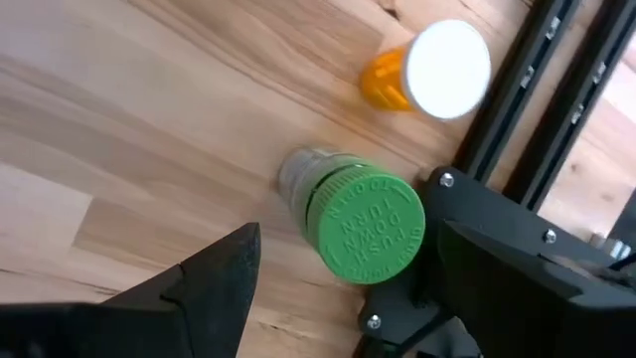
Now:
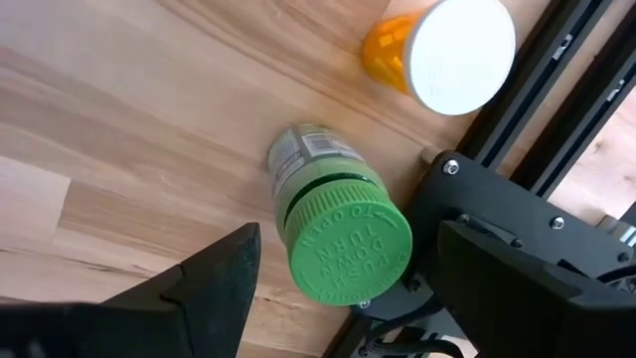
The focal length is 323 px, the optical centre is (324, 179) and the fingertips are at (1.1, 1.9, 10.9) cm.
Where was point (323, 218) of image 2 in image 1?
[347, 190]
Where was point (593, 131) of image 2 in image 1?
[566, 150]
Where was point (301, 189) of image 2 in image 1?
[320, 180]
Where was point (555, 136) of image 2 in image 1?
[533, 156]
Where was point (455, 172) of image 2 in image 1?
[451, 185]
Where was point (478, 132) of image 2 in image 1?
[465, 155]
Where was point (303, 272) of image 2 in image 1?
[329, 246]
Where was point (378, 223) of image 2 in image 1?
[394, 196]
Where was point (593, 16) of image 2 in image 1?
[547, 52]
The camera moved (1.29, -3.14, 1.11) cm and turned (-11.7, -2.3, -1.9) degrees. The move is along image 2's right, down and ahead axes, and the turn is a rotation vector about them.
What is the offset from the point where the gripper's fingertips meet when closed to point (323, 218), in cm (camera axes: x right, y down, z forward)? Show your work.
Match in image 1: (347, 190)
Lens distortion: small
Without the rotation = (347, 190) rotated by (11.7, 2.3, 1.9) degrees = (361, 124)
Parallax in y = 124 - 218 = -94 px
Pixels from centre = 124 - 179 = -55 px
Depth = (focal length * move down - pixels from centre * move ahead) / parallax = (323 * (-3.14) - (-55) * 1.11) / (-94) = (-1014.22 - (-61.05)) / (-94) = -953.17 / (-94) = 10.1 cm
Right of the camera = (x - centre x) * depth / focal length = (323 - 324) * 10.1 / 323 = 0.0 cm
Down from the camera = (y - centre y) * depth / focal length = (218 - 179) * 10.1 / 323 = 1.2 cm
From the fingertips = (right, down, depth) - fingertips = (0.0, 1.2, 10.1) - (1.1, 1.9, 10.9) = (-1.1, -0.7, -0.8) cm
Would the fingertips close on that exact spot? yes
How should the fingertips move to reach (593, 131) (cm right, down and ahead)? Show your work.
Match in image 1: (566, 150)
Lens distortion: small
Without the rotation = (566, 150) rotated by (11.7, 2.3, 1.9) degrees = (599, 88)
Parallax in y = 88 - 131 = -43 px
Pixels from centre = 88 - 179 = -91 px
Depth = (focal length * move down - pixels from centre * move ahead) / parallax = (323 * (-3.14) - (-91) * 1.11) / (-43) = (-1014.22 - (-101.01)) / (-43) = -913.21 / (-43) = 21.2 cm
Right of the camera ≈ 17.9 cm
Down from the camera ≈ -3.1 cm
From the fingertips = (right, down, depth) - fingertips = (17.9, -3.1, 21.2) - (1.1, 1.9, 10.9) = (16.8, -5.0, 10.3) cm
Would the fingertips close on that exact spot? no
